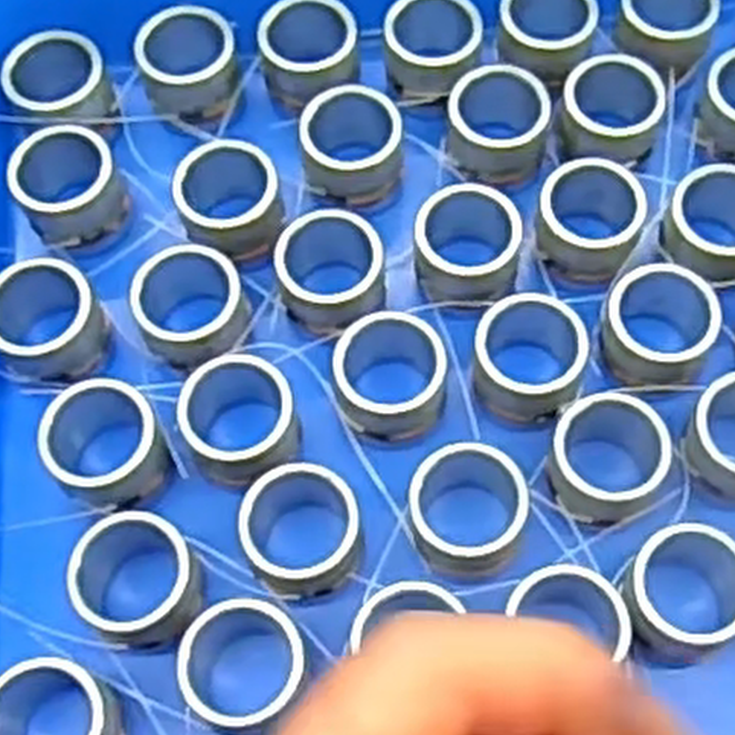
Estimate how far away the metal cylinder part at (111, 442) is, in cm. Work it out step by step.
Edge pixels: (36, 442), (166, 442)
Physical size: about 2.9 cm
Apparent size = 166 - 36 = 130 px
Focal length: about 1190 px
Distance from the camera = focal length * physical size / apparent size = 1190 * 2.9 / 130 = 26.5 cm
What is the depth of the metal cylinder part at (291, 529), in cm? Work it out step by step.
Edge pixels: (299, 461), (299, 597)
Physical size: about 2.9 cm
Apparent size = 597 - 461 = 136 px
Distance from the camera = focal length * physical size / apparent size = 1190 * 2.9 / 136 = 25.4 cm
